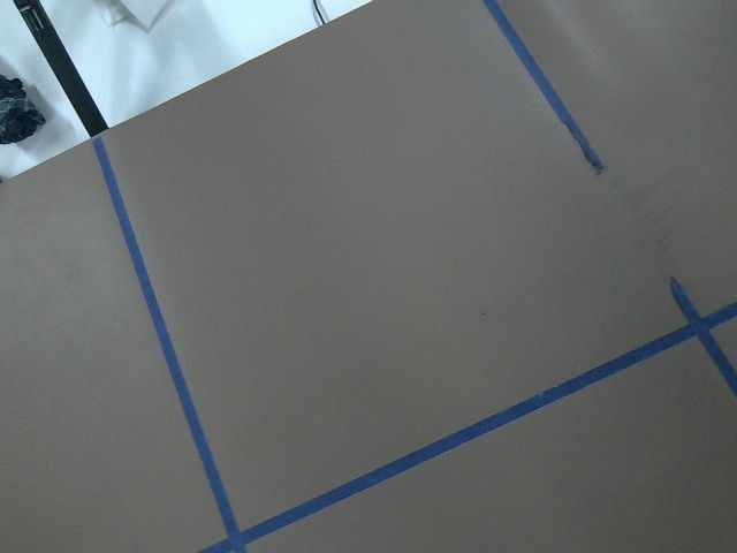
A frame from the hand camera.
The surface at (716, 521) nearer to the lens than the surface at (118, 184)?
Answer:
Yes.
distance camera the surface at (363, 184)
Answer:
Approximately 48.3 centimetres.
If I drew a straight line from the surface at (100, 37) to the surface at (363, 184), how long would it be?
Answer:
Approximately 43.3 centimetres.
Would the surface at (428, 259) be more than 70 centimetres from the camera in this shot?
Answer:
No.
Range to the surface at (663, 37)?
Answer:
Approximately 47.3 centimetres.
